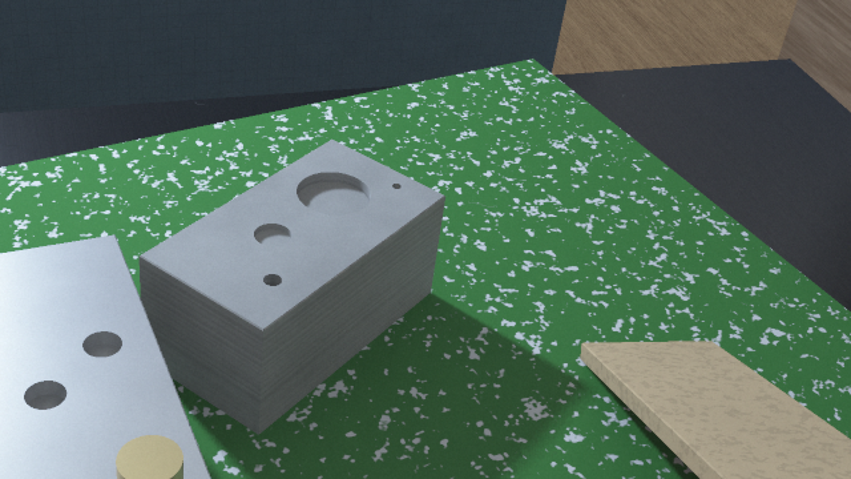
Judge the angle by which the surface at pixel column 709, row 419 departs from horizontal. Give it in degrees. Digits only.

25

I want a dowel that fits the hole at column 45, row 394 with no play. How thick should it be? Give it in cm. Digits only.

1.3

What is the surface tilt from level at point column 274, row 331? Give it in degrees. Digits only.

89

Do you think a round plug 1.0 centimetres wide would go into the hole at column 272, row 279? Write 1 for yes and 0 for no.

0

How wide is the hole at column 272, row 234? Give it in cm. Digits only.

1.5

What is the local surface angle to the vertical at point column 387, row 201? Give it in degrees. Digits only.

90

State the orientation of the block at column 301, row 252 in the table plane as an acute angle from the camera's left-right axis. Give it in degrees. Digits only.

55

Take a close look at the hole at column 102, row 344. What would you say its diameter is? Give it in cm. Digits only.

1.3

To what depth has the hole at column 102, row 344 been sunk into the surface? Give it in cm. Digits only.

0.6

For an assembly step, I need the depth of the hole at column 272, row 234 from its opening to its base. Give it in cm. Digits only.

0.3

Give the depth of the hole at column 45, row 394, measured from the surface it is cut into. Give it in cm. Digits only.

0.6

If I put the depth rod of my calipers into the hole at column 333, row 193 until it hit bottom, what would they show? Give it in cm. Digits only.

0.5

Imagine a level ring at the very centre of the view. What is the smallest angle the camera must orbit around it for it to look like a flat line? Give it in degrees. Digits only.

37

